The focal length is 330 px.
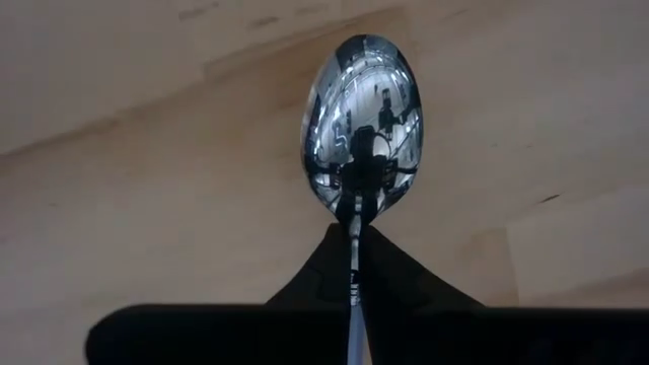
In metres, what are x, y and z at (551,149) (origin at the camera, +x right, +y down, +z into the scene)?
(0.089, -0.014, 0.129)

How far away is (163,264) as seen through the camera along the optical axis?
0.139 m

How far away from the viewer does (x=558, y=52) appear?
117mm

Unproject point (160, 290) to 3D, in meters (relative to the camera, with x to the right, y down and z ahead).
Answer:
(-0.073, 0.046, 0.143)

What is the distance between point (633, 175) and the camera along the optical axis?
0.439 ft

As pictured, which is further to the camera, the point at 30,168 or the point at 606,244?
the point at 606,244

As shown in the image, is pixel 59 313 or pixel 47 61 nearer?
pixel 47 61

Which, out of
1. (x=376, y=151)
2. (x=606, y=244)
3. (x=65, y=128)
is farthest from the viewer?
(x=606, y=244)

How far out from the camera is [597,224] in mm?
140

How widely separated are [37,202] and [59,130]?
0.032m

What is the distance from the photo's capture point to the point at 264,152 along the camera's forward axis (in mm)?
125

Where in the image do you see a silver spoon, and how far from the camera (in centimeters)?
[362, 127], 9.4 centimeters

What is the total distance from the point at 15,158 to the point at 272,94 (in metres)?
0.100

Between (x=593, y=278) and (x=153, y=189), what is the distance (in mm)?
196

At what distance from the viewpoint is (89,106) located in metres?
0.117

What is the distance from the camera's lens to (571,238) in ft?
0.467

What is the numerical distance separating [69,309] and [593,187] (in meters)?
0.232

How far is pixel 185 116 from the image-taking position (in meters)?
0.120
